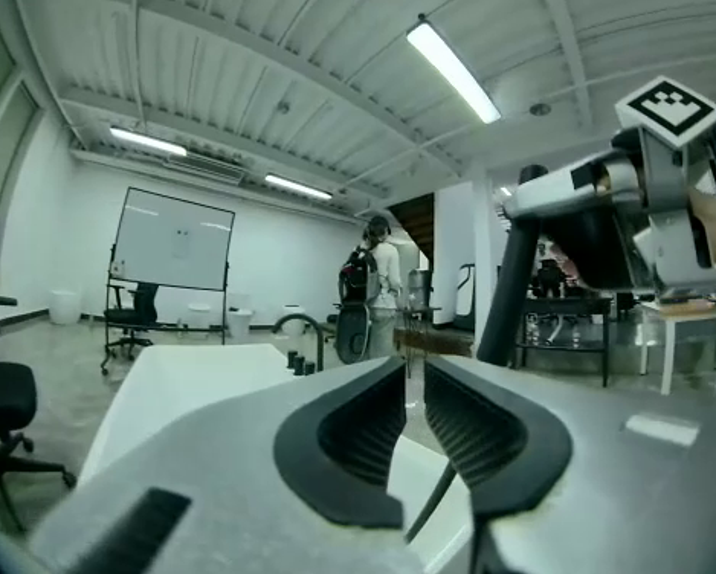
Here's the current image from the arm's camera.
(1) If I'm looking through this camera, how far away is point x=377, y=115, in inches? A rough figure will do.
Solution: About 79 in
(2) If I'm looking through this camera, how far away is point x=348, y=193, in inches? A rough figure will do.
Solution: About 172 in
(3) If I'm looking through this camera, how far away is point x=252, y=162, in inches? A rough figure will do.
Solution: About 138 in
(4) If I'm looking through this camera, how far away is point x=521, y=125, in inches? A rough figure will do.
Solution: About 72 in
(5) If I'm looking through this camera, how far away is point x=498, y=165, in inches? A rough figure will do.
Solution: About 97 in
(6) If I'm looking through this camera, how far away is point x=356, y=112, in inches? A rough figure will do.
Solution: About 77 in
